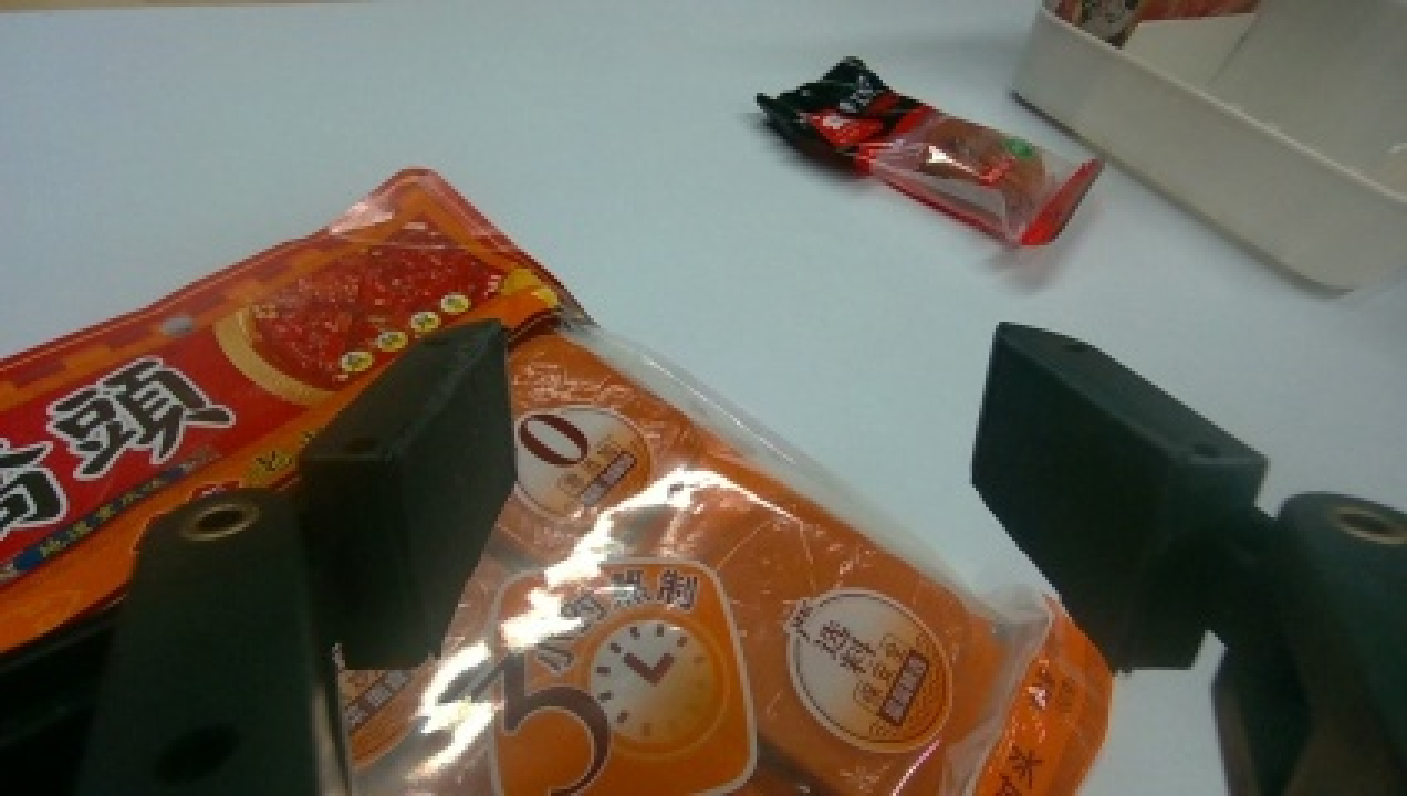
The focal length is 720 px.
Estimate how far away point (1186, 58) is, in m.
0.418
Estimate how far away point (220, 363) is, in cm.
18.8
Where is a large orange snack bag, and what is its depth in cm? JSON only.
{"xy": [701, 645], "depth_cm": 14.7}
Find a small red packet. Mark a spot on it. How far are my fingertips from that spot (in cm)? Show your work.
Where the fingertips would meet: at (735, 367), depth ≈ 10.8 cm
Small red packet: at (963, 167), depth ≈ 31.7 cm
Ahead = object depth - fingertip depth = 31.7 - 10.8 = 20.9 cm
Right of the fingertips ≈ 11.0 cm
Down from the fingertips ≈ -9.8 cm
Straight-line distance = sqrt(ahead^2 + right^2 + down^2) = sqrt(20.9^2 + 11.0^2 + (-9.8)^2) = 25.6 cm
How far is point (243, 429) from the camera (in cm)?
17.5
